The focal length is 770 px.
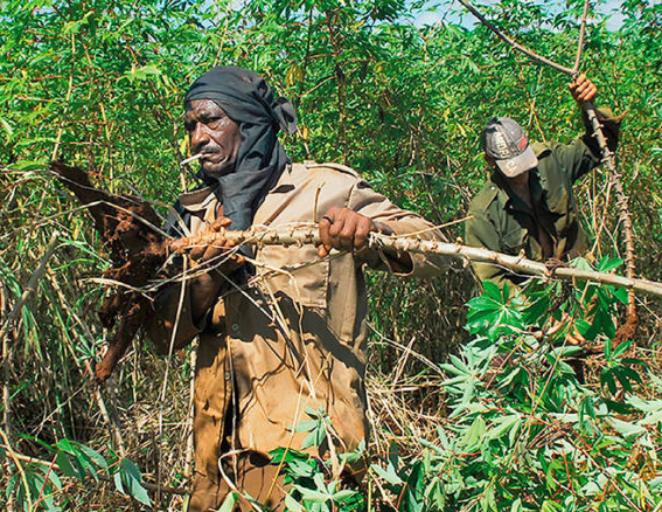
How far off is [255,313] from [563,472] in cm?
86

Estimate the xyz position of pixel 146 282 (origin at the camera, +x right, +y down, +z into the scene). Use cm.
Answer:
(-44, 6, 184)

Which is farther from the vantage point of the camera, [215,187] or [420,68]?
[420,68]

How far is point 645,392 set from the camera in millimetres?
2806

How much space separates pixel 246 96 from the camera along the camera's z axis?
2.15m

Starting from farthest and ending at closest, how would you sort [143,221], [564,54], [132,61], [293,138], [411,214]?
[564,54]
[293,138]
[132,61]
[411,214]
[143,221]

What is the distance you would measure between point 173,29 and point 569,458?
7.35 ft

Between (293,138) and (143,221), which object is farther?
(293,138)

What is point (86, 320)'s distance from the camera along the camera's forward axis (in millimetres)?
3064

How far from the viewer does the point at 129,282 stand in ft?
5.97

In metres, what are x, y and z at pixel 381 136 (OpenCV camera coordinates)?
(0.25, -0.59, 3.77)

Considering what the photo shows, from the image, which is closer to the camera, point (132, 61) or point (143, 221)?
point (143, 221)

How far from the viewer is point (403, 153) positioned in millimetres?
3939

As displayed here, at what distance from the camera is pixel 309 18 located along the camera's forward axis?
325cm

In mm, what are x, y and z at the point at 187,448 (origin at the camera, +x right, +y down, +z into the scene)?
(-492, 658, 2620)

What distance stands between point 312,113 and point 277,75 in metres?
0.35

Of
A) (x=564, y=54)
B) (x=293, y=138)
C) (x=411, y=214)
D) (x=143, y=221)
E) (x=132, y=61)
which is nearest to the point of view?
(x=143, y=221)

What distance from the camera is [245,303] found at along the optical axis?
6.64 ft

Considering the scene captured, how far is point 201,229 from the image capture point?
2042mm

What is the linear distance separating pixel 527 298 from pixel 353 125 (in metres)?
2.21

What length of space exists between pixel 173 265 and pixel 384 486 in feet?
3.00

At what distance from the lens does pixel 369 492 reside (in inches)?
69.3

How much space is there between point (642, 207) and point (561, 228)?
1139 millimetres
